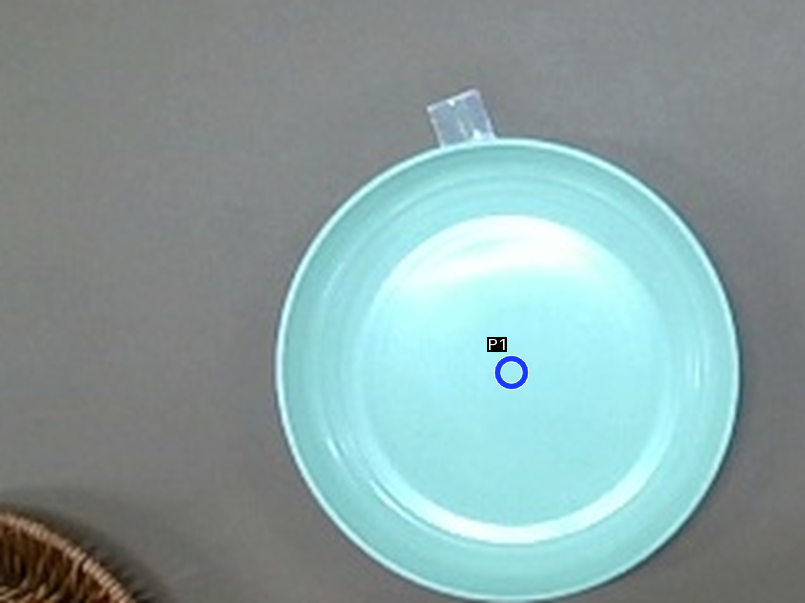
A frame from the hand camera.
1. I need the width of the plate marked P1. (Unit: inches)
It measures about 7.9 inches.
